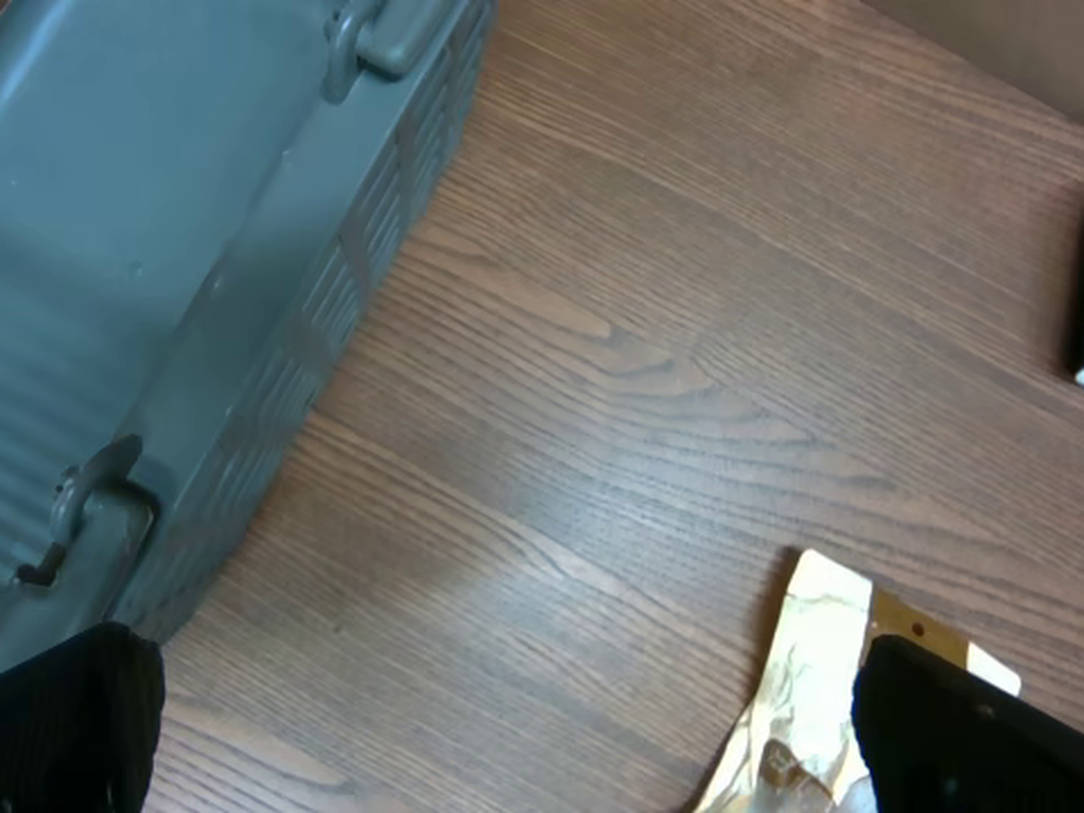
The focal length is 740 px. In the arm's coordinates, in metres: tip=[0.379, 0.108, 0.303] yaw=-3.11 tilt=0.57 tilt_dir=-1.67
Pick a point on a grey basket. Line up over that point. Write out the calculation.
Grey basket: at (105, 184)
Spot straight below the gripper: (453, 528)
Gap right in the picture ≈ -0.192 m
Gap up in the picture ≈ 0.184 m
Picture right, in the arm's axes = (cos(yaw), sin(yaw)) = (cos(-3.11), sin(-3.11)) = (-1.000, -0.032)
Picture up, in the arm's axes = (-sin(yaw), cos(yaw)) = (0.032, -1.000)
Move = gap right × picture right + gap up × picture up = -0.192 × (-1.000, -0.032) + 0.184 × (0.032, -1.000) = (0.198, -0.178) m
New position = tip + move = (0.379, 0.108) + (0.198, -0.178) = (0.577, -0.070) m
Length of the move = √(0.198² + (-0.178)²) = 0.266 m
Lined up before moving (within 0.02 m)? 0.266 ≥ 0.02, so no
